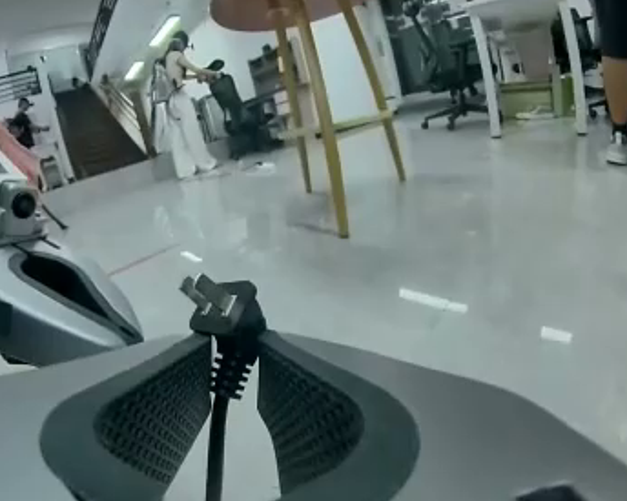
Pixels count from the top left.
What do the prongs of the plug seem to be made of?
Metal
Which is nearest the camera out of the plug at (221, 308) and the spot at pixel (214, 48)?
The plug at (221, 308).
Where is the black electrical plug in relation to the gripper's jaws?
The plug is held between the two gripper jaws.
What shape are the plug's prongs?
Flat and rectangular
